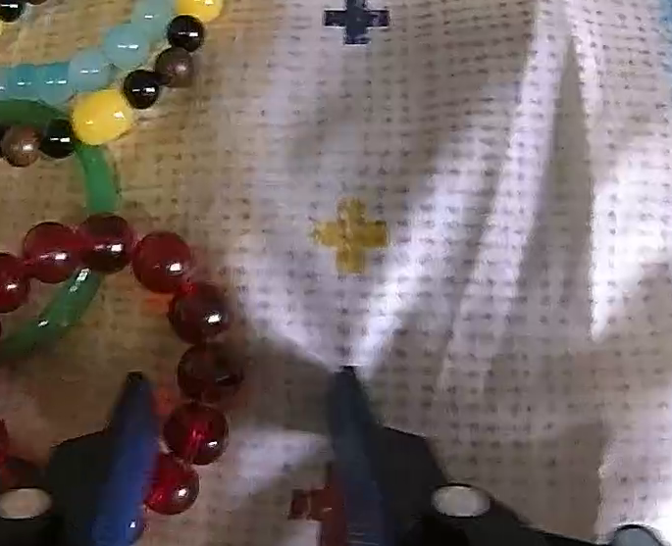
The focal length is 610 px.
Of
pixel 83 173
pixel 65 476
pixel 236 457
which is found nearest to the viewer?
pixel 65 476

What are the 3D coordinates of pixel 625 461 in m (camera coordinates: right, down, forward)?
(0.059, 0.038, 0.107)

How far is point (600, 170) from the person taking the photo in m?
0.124

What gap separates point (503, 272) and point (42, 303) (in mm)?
103

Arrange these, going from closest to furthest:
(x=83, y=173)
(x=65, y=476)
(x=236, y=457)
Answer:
(x=65, y=476)
(x=236, y=457)
(x=83, y=173)

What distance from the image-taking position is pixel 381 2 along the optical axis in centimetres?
14.2

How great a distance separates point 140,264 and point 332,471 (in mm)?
58

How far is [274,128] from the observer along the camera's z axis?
0.443ft

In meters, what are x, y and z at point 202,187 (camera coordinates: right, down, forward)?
(-0.030, -0.019, 0.133)

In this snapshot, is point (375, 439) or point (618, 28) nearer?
point (375, 439)

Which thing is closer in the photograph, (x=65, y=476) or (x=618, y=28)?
(x=65, y=476)

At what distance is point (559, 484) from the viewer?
108mm

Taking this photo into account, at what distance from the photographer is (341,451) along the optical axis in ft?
0.331

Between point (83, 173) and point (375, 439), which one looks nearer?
point (375, 439)

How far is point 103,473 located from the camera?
0.079 meters

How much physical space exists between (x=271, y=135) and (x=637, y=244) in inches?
3.37

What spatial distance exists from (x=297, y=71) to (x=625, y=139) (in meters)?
0.079

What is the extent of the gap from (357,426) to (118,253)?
0.207ft

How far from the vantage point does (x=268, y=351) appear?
122mm

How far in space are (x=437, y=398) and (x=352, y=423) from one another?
22 millimetres

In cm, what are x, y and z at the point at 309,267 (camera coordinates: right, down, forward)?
(-0.5, -0.1, 12.5)

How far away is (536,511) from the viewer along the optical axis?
0.350ft

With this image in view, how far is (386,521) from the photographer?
77 millimetres
